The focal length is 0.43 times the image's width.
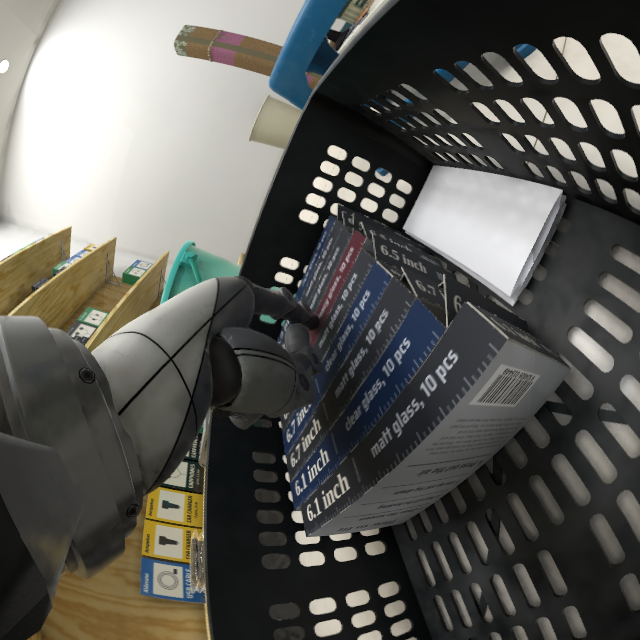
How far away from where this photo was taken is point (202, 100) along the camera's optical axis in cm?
127.8

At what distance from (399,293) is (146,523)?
2.466 ft

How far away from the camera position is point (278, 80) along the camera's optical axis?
26.5cm

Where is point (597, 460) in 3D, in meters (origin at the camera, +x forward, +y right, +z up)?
(0.077, 0.145, -0.073)

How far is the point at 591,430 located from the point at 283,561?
450 mm

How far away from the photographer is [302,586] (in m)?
0.127

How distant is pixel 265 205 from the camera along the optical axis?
0.263 m

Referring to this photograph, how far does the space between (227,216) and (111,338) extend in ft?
6.340

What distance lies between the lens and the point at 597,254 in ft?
0.319

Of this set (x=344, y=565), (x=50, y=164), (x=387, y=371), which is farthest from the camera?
(x=50, y=164)

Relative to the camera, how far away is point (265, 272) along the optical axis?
30.1cm

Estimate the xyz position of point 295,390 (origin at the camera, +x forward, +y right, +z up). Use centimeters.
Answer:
(11.4, -1.0, -3.0)

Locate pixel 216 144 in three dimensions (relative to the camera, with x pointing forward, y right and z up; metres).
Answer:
(1.471, -0.683, 1.158)

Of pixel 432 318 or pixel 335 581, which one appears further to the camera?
pixel 335 581

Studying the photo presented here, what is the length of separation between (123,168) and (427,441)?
7.228ft

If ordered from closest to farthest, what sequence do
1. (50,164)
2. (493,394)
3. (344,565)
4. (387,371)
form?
(493,394) < (387,371) < (344,565) < (50,164)

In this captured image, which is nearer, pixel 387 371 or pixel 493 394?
pixel 493 394

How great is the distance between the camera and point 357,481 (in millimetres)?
123

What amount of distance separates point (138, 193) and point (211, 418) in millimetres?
1989

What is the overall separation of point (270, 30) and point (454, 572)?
2344 mm

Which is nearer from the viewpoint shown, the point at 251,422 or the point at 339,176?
the point at 251,422

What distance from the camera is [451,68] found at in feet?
0.261

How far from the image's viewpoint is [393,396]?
0.391 ft
